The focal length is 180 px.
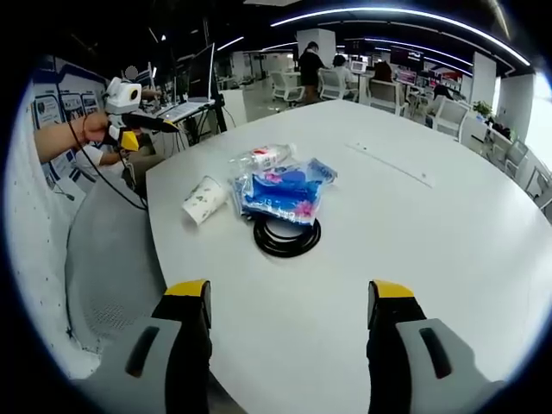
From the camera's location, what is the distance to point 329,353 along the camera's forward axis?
15.7 cm

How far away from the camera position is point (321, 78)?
2.61 metres

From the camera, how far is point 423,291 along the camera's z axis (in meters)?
0.19

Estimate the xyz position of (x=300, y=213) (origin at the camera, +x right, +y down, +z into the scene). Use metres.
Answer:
(0.025, 0.021, 0.295)

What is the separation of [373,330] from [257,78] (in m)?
6.09

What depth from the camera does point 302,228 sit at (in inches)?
12.01

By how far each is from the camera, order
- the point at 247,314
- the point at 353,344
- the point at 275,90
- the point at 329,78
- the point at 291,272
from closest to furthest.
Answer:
the point at 353,344, the point at 247,314, the point at 291,272, the point at 329,78, the point at 275,90

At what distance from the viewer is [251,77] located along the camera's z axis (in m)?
4.63

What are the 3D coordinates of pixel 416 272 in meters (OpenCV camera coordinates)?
(0.205, 0.112, 0.215)

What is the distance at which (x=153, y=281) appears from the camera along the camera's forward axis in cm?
24.7

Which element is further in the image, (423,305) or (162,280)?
(162,280)

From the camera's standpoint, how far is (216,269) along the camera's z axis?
0.26 meters

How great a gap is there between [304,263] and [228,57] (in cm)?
601.5

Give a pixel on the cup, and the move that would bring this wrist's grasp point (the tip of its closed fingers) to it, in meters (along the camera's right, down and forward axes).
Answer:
(203, 200), offset (-0.161, -0.056, 0.182)

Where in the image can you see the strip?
(393, 164)

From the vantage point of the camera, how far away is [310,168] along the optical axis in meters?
0.42

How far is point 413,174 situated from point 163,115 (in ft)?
3.35

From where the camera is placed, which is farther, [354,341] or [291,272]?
[291,272]

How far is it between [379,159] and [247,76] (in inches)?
225.62
